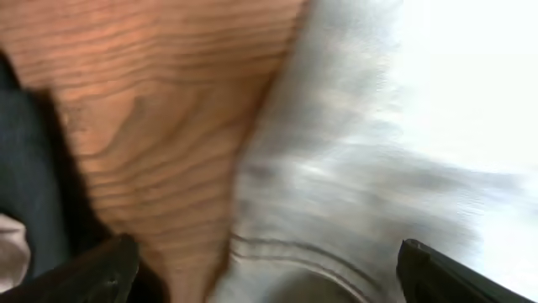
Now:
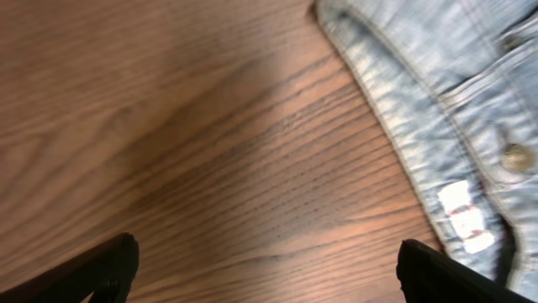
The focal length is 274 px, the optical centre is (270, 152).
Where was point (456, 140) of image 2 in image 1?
out of view
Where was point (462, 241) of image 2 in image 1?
out of view
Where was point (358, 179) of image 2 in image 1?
out of view
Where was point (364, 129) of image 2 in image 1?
out of view
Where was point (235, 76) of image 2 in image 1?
out of view
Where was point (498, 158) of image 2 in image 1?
out of view
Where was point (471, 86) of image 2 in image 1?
out of view
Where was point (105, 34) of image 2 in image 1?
out of view
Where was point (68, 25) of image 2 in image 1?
out of view
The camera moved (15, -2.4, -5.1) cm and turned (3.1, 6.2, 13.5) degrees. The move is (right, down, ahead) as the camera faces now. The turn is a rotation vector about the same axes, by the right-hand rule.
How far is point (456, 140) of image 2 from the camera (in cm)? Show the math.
Match in image 1: out of view, so can't triangulate
Depth: about 18.0 cm
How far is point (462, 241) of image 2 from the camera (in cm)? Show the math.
Match in image 1: out of view, so can't triangulate
Depth: about 20.0 cm
